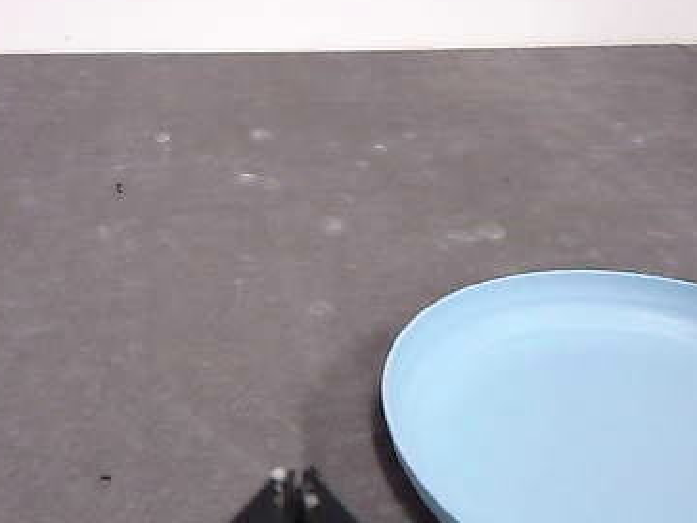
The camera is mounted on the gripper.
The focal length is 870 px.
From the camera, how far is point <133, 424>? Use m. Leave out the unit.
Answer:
0.321
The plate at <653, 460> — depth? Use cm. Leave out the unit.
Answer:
31.9
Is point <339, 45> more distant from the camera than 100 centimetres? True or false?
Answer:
False.
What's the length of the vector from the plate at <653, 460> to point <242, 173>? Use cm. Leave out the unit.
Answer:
31.1
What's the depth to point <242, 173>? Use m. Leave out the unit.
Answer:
0.542
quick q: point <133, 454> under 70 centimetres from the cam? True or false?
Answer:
True.
